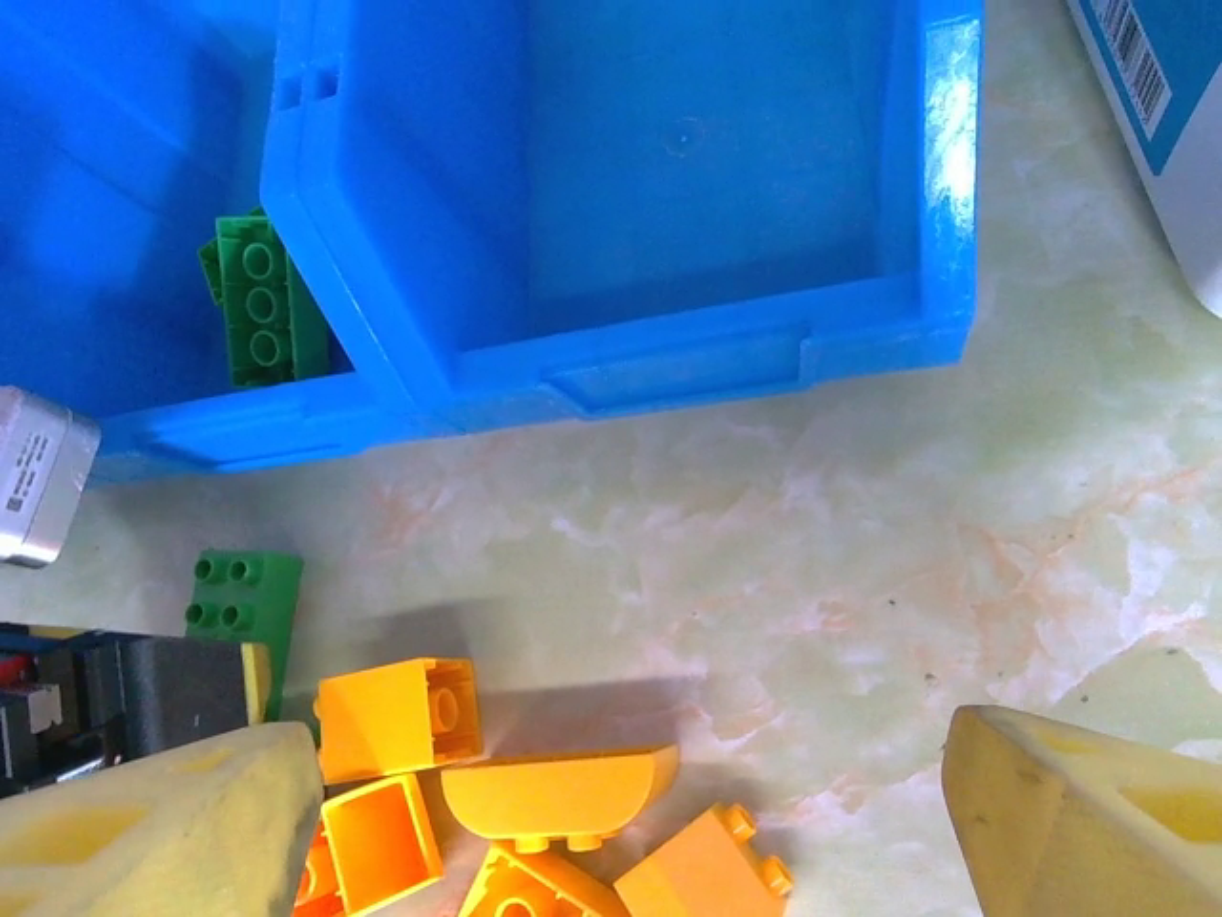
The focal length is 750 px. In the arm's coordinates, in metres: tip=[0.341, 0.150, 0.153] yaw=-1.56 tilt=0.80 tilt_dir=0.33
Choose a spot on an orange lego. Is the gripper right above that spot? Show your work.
Orange lego: at (401, 717)
Going straight down, the gripper lands at: (780, 720)
Offset right in the picture ≈ -0.107 m
Offset up in the picture ≈ 0.003 m
Picture right, in the arm's axes = (cos(yaw), sin(yaw)) = (cos(-1.56), sin(-1.56)) = (0.011, -1.000)
Picture up, in the arm's axes = (-sin(yaw), cos(yaw)) = (1.000, 0.011)
Move = offset right × picture right + offset up × picture up = -0.107 × (0.011, -1.000) + 0.003 × (1.000, 0.011) = (0.002, 0.107) m
Target = tip + move = (0.341, 0.150) + (0.002, 0.107) = (0.343, 0.257) m
Length of the move = √(0.002² + 0.107²) = 0.107 m
Lined up (within 0.02 m)? 0.107 ≥ 0.02, so no
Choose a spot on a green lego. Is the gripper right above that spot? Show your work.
Green lego: at (243, 600)
Going straight down, the gripper lands at: (780, 720)
Offset right in the picture ≈ -0.181 m
Offset up in the picture ≈ 0.043 m
Picture right, in the arm's axes = (cos(yaw), sin(yaw)) = (cos(-1.56), sin(-1.56)) = (0.011, -1.000)
Picture up, in the arm's axes = (-sin(yaw), cos(yaw)) = (1.000, 0.011)
Move = offset right × picture right + offset up × picture up = -0.181 × (0.011, -1.000) + 0.043 × (1.000, 0.011) = (0.041, 0.181) m
Target = tip + move = (0.341, 0.150) + (0.041, 0.181) = (0.382, 0.331) m
Length of the move = √(0.041² + 0.181²) = 0.186 m
Lined up (within 0.02 m)? 0.186 ≥ 0.02, so no
